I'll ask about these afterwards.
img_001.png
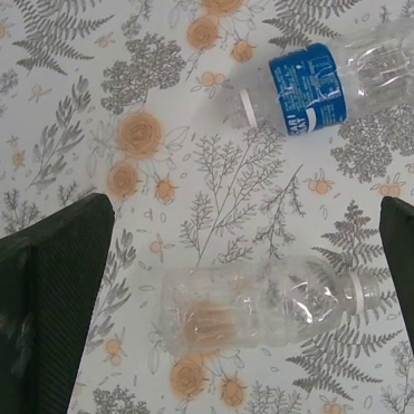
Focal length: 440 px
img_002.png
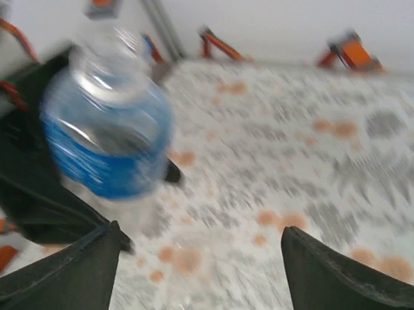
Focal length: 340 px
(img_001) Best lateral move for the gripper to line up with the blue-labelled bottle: right.
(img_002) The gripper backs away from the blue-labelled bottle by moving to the right.
